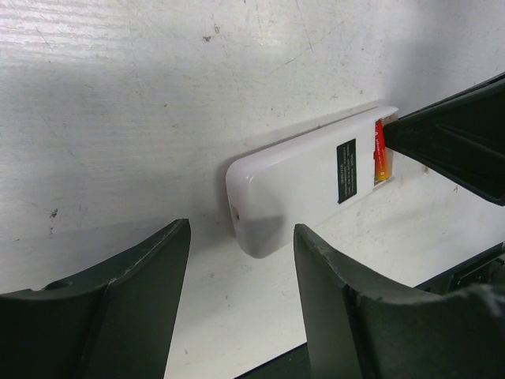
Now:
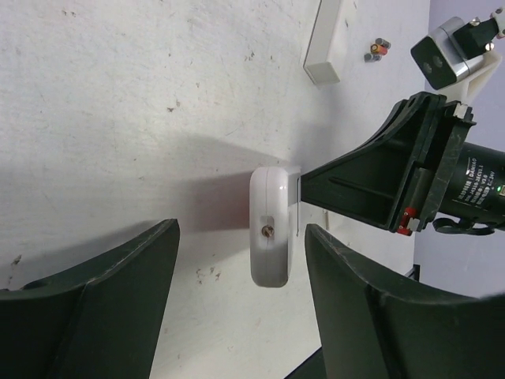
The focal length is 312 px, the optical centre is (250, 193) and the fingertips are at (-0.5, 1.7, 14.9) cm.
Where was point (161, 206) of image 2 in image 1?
[201, 155]
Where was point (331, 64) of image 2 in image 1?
out of view
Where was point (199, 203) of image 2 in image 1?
[249, 149]
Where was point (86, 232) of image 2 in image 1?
[118, 186]
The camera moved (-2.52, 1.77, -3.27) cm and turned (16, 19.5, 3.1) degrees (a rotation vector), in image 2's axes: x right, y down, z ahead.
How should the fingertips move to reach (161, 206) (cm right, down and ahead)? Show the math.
Same point in image 1: (201, 155)
Lens distortion: small
With the camera's turn undone = (201, 155) rotated by (-16, -19.5, -3.1) degrees = (80, 251)
Parallax in x = 80 - 161 = -81 px
Pixels from centre = 80 - 250 = -170 px
Depth = (focal length * move right - pixels from centre * move ahead) / parallax = (312 * (-2.52) - (-170) * (-3.27)) / (-81) = (-786.24 - 555.9) / (-81) = -1342.14 / (-81) = 16.6 cm
Right of the camera = (x - centre x) * depth / focal length = (161 - 250) * 16.6 / 312 = -4.7 cm
Down from the camera = (y - centre y) * depth / focal length = (206 - 193) * 16.6 / 312 = 0.7 cm
From the fingertips = (right, down, depth) - fingertips = (-4.7, 0.7, 16.6) - (-0.5, 1.7, 14.9) = (-4.2, -1.0, 1.7) cm
Would the fingertips close on that exact spot? no
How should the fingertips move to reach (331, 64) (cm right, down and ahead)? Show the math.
Same point in image 1: out of view, so can't triangulate
Depth: about 25.9 cm
Right of the camera = (x - centre x) * depth / focal length = (331 - 250) * 25.9 / 312 = 6.7 cm
Down from the camera = (y - centre y) * depth / focal length = (64 - 193) * 25.9 / 312 = -10.7 cm
From the fingertips = (right, down, depth) - fingertips = (6.7, -10.7, 25.9) - (-0.5, 1.7, 14.9) = (7.2, -12.4, 11.0) cm
Would the fingertips close on that exact spot? no
